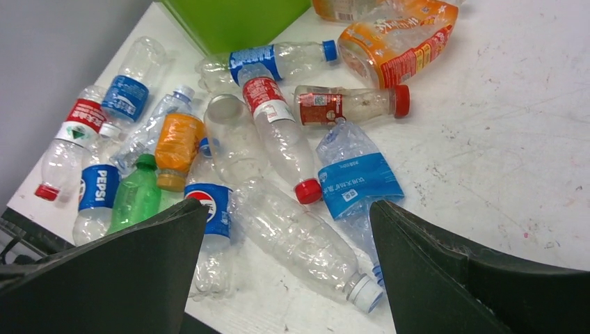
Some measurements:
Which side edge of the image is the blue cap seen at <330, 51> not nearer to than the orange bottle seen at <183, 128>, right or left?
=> left
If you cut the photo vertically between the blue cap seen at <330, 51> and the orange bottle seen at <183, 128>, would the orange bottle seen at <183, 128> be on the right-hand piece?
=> no
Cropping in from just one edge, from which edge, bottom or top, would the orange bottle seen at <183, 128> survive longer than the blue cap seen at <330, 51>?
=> top
